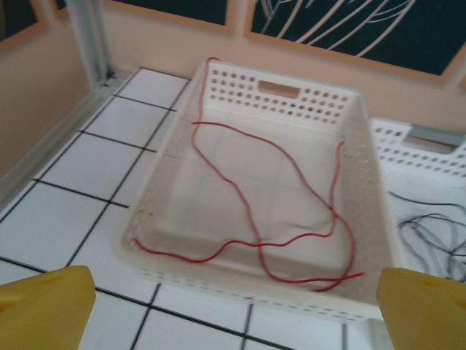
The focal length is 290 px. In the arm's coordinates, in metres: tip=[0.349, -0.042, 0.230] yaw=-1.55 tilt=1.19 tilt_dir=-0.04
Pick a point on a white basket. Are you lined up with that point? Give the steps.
White basket: pixel (186, 211)
Going straight down, the gripper lands: below the picture
Gap right in the picture: about -0.028 m
Gap up in the picture: about 0.171 m
Picture right, in the arm's axes = (cos(yaw), sin(yaw)) = (cos(-1.55), sin(-1.55)) = (0.021, -1.000)
Picture up, in the arm's axes = (-sin(yaw), cos(yaw)) = (1.000, 0.021)
Move = gap right * picture right + gap up * picture up = -0.028 * (0.021, -1.000) + 0.171 * (1.000, 0.021) = (0.170, 0.032) m
Target = tip + move = (0.349, -0.042) + (0.170, 0.032) = (0.519, -0.010) m
Distance to move = sqrt(0.170^2 + 0.032^2) = 0.173 m
Lined up (within 0.02 m)? 0.173 >= 0.02, so no
